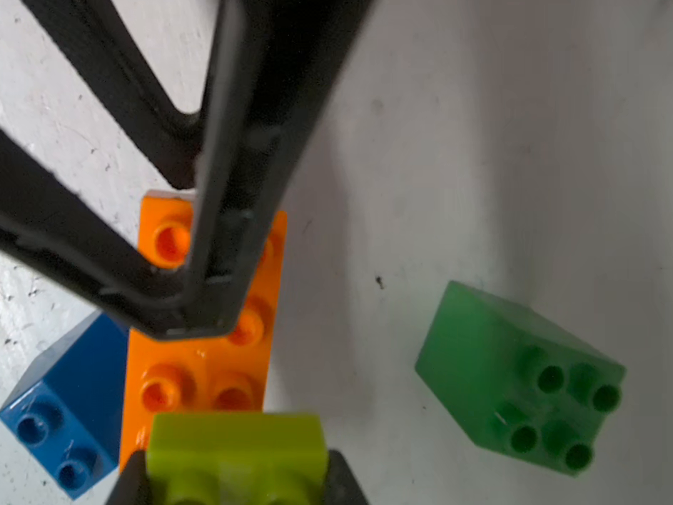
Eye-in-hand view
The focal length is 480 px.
Input: Work out how far pixel <454, 498> is from the camera's viewpoint. Use cm.
Output: around 19.8 cm
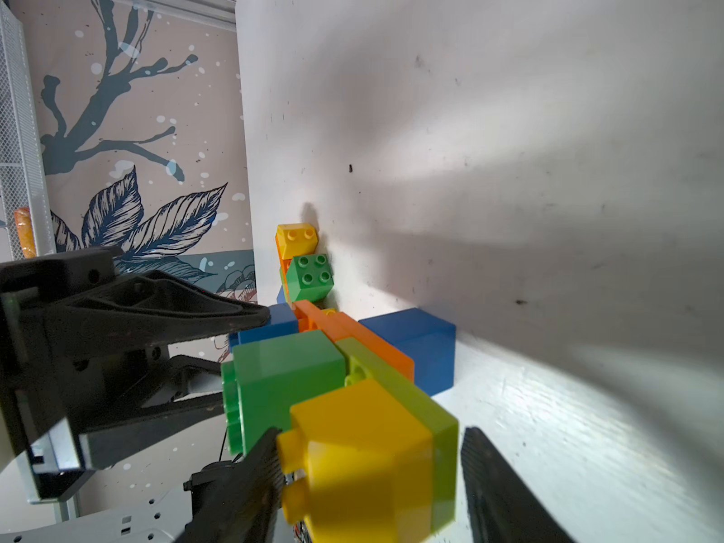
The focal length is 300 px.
Input: Work out how far pixel <32, 450> is from the camera's viewpoint. Use cm.
Output: around 12.3 cm
